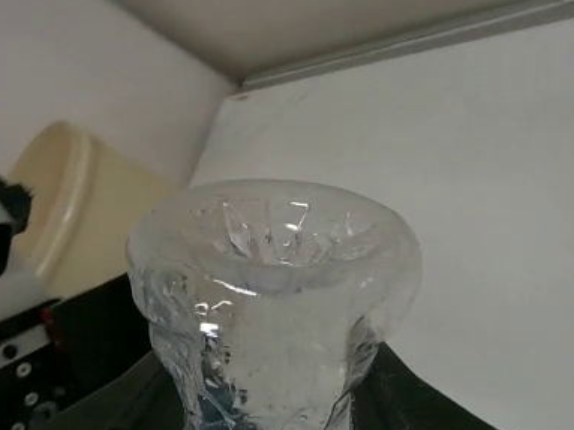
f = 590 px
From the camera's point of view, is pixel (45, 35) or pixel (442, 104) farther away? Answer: pixel (45, 35)
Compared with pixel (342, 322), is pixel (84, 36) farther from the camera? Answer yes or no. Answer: yes
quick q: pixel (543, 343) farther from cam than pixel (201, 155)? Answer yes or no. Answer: no
